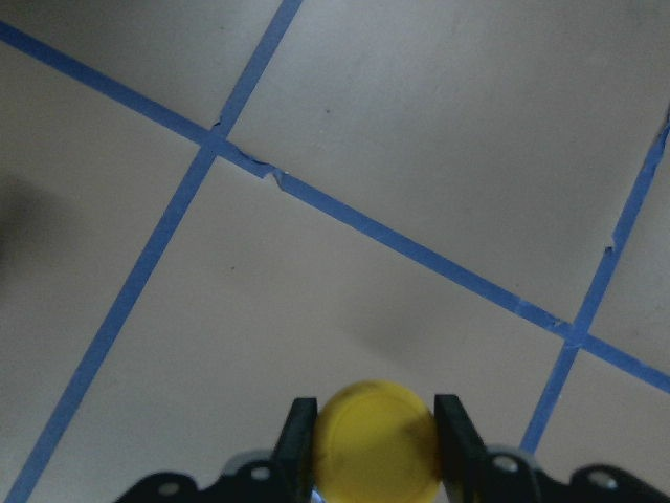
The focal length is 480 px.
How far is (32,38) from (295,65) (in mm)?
149

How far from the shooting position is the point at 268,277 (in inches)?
10.82

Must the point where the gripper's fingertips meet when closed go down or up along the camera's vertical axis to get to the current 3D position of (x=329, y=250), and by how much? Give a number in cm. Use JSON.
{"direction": "up", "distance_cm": 5.9}

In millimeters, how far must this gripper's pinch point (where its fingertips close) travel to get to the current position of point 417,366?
124

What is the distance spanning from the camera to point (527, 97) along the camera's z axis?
299mm

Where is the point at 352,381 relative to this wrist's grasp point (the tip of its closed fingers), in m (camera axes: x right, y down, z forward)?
(-0.004, 0.016, 0.115)

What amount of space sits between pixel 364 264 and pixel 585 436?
0.543 feet

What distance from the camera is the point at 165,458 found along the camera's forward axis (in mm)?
261

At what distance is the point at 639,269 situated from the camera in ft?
0.975

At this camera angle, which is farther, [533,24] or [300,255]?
[533,24]

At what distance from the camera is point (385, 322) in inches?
10.99

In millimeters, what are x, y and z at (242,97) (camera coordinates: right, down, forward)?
(-57, -88, 282)

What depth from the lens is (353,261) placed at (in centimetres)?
28.0

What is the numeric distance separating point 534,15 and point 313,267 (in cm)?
21.1

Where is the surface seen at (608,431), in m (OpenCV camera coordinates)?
(0.159, 0.109, 0.287)

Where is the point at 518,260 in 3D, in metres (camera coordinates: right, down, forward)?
(0.106, 0.007, 0.290)

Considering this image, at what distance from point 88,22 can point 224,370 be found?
0.700ft

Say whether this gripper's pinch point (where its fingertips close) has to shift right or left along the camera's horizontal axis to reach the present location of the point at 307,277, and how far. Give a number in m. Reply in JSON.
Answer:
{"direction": "left", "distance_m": 0.030}

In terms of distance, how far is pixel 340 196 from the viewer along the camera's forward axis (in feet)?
0.928

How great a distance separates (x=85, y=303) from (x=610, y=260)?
0.307 m

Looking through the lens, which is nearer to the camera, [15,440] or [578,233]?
[15,440]

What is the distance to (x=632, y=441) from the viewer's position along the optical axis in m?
0.287

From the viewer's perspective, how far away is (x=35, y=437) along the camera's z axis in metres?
0.256

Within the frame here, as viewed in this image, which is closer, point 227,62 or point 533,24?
point 227,62
